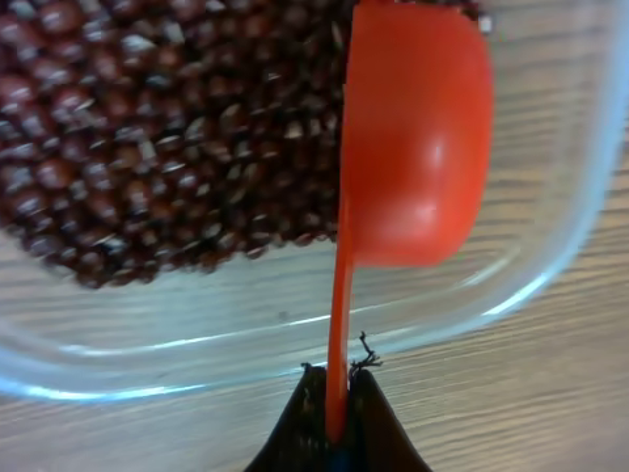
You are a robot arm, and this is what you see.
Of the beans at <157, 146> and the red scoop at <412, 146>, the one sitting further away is the beans.
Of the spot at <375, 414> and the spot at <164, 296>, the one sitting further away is the spot at <164, 296>.
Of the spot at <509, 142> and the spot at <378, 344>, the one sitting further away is the spot at <378, 344>.
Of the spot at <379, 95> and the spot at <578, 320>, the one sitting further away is the spot at <578, 320>.
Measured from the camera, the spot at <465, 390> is 24 cm away.
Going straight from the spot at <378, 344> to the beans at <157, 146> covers 15 cm.
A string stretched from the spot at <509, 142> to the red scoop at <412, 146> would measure 10 cm.
